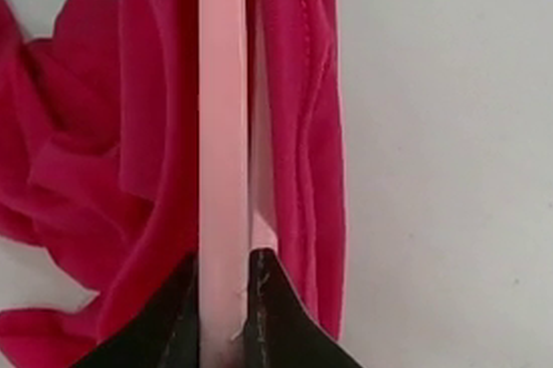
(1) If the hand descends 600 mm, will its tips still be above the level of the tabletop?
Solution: No
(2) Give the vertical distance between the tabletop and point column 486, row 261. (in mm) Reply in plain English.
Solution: Point column 486, row 261 is 0 mm above the tabletop.
